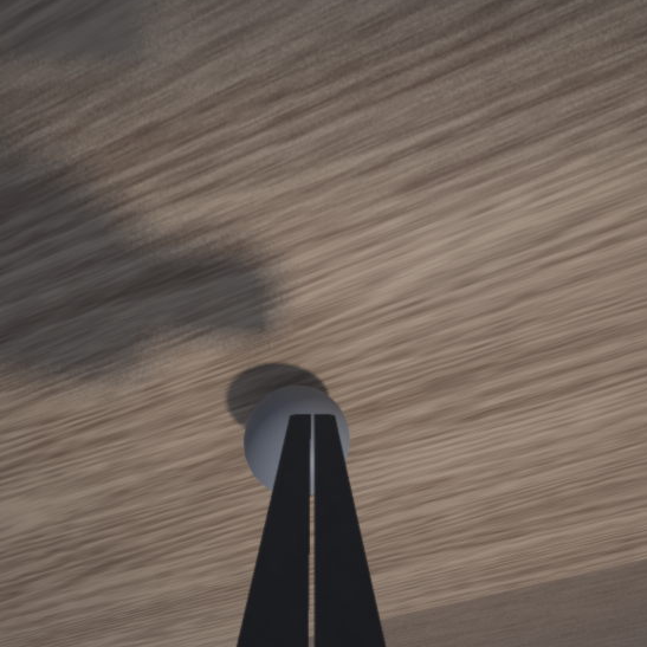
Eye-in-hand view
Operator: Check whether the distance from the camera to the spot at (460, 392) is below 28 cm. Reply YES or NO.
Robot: YES
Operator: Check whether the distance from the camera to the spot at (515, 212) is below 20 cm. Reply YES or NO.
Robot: YES
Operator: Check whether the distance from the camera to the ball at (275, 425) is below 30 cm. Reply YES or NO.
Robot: YES
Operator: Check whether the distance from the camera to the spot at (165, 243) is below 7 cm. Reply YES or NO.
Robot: NO
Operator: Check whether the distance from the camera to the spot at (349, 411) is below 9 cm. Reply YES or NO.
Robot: NO
